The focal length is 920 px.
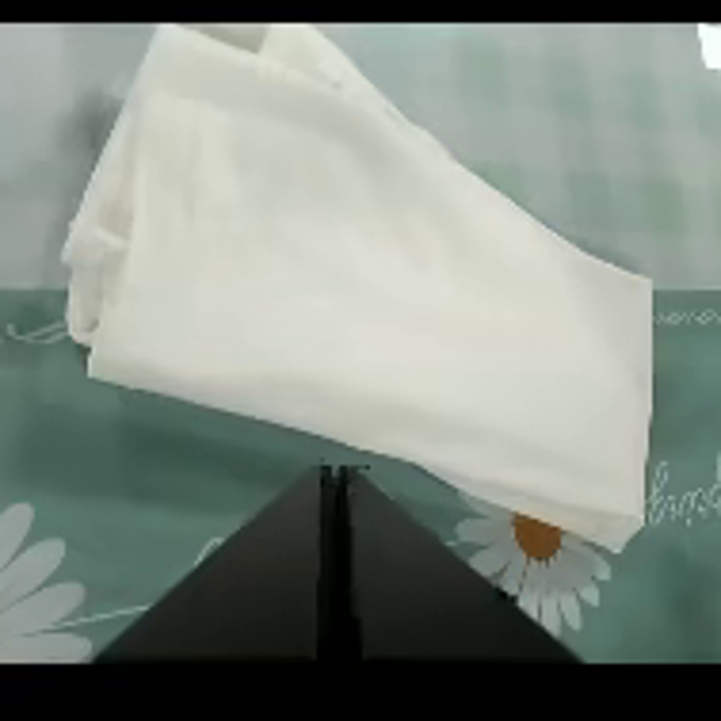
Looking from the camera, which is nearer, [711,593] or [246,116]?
[246,116]

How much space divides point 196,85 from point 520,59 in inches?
9.82

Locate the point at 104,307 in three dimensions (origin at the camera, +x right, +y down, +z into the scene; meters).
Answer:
(-0.101, -0.021, 0.362)

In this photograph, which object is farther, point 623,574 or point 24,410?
point 623,574

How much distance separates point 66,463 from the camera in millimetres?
361

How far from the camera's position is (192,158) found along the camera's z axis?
392 mm

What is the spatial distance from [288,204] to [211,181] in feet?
0.117

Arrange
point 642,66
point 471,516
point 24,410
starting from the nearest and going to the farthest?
point 24,410 → point 471,516 → point 642,66

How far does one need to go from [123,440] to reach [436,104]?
0.880 feet

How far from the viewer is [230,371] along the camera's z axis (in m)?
0.374

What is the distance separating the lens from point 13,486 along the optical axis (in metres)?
0.348

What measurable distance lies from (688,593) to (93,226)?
413 mm

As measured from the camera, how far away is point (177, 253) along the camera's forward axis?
1.238ft

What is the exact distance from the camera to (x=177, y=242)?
379 millimetres

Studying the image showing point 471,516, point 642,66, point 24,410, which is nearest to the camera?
point 24,410

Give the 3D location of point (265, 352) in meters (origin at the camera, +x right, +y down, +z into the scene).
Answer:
(-0.040, -0.003, 0.383)

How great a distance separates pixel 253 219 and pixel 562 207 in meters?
0.242

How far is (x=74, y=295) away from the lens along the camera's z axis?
1.220ft

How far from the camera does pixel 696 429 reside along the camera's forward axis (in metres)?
0.602

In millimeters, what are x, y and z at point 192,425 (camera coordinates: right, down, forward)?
(-73, 28, 396)

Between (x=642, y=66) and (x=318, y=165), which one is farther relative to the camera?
(x=642, y=66)

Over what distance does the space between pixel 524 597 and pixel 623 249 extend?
0.240 m

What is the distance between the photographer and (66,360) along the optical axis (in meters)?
0.370
